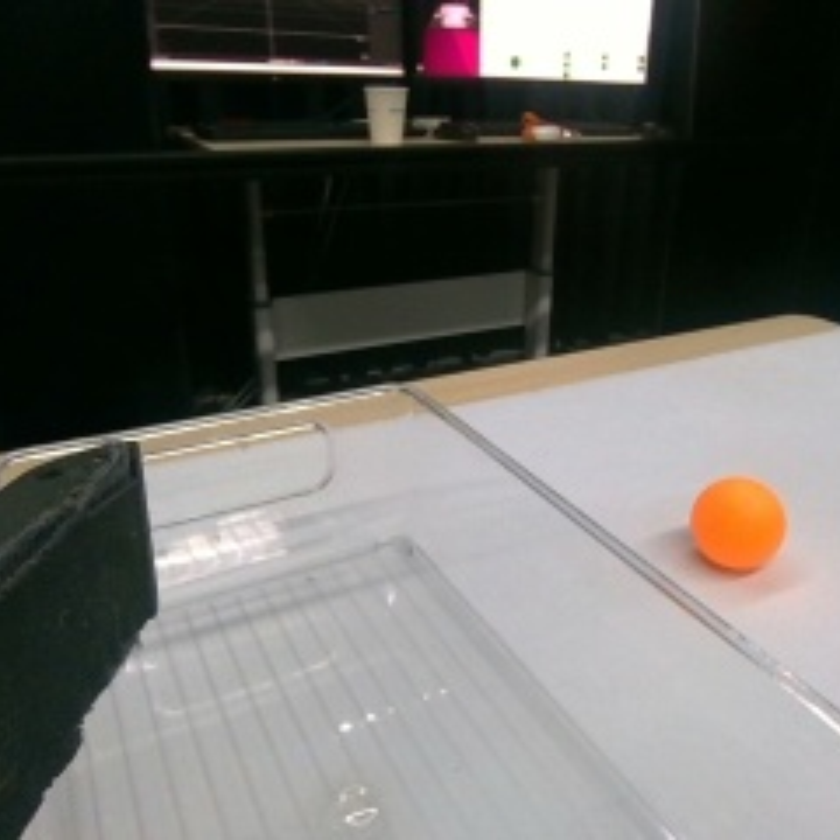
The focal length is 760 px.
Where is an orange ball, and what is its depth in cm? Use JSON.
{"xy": [736, 509], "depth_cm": 32.6}
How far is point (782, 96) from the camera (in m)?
1.412
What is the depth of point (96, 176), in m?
0.986
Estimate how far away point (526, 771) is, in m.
0.242
